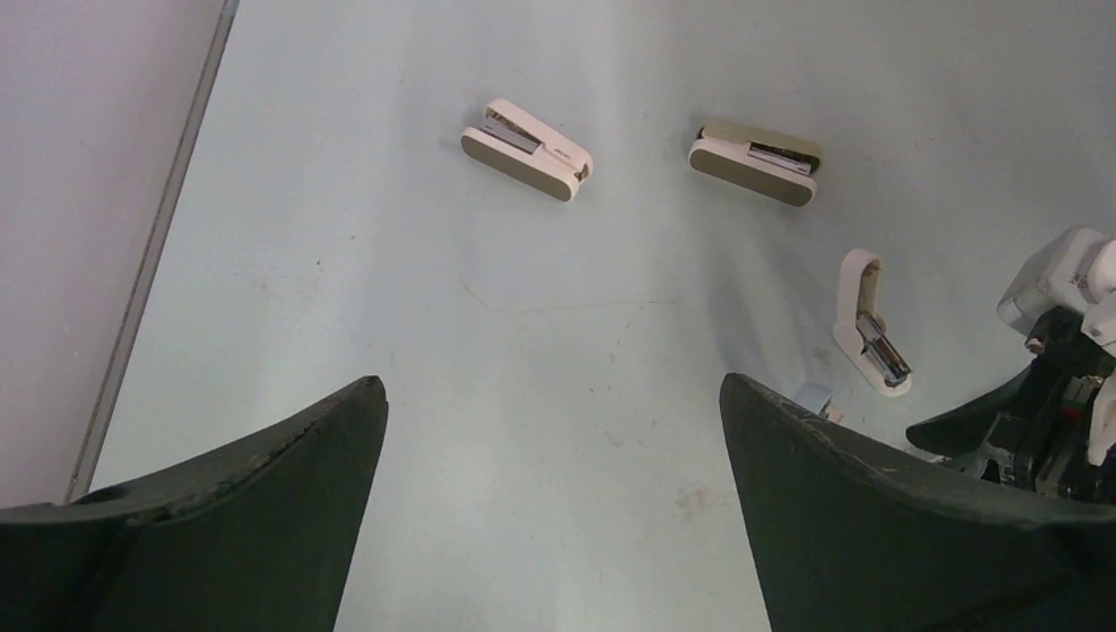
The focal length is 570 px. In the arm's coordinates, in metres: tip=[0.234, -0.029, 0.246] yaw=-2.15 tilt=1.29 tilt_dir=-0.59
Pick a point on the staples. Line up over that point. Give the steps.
Staples: at (887, 358)
Going straight down, the gripper lands at: (547, 492)
Gap right in the image ≈ 0.242 m
Gap up in the image ≈ 0.088 m
Image right, in the arm's axes = (cos(yaw), sin(yaw)) = (cos(-2.15), sin(-2.15)) = (-0.547, -0.837)
Image up, in the arm's axes = (-sin(yaw), cos(yaw)) = (0.837, -0.547)
Move = gap right * image right + gap up * image up = 0.242 * (-0.547, -0.837) + 0.088 * (0.837, -0.547) = (-0.059, -0.251) m
Goal = tip + move = (0.234, -0.029) + (-0.059, -0.251) = (0.175, -0.280) m
Distance to move = sqrt((-0.059)^2 + (-0.251)^2) = 0.258 m
Lined up already (within 0.02 m)? 0.258 >= 0.02, so no
